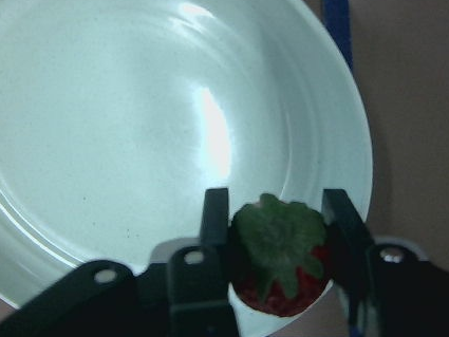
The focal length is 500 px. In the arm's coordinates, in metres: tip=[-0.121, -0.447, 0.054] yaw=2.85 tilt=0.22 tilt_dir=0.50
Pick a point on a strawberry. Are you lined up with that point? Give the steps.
Strawberry: at (279, 266)
Spot straight below the gripper: (278, 220)
Error right in the picture ≈ 0.004 m
Error up in the picture ≈ 0.004 m
Picture right, in the arm's axes = (cos(yaw), sin(yaw)) = (cos(2.85), sin(2.85)) = (-0.958, 0.287)
Picture up, in the arm's axes = (-sin(yaw), cos(yaw)) = (-0.287, -0.958)
Move = error right * picture right + error up * picture up = 0.004 * (-0.958, 0.287) + 0.004 * (-0.287, -0.958) = (-0.005, -0.003) m
Goal = tip + move = (-0.121, -0.447) + (-0.005, -0.003) = (-0.126, -0.450) m
Distance to move = sqrt((-0.005)^2 + (-0.003)^2) = 0.006 m
Lined up (within 0.02 m)? 0.006 < 0.02, so yes
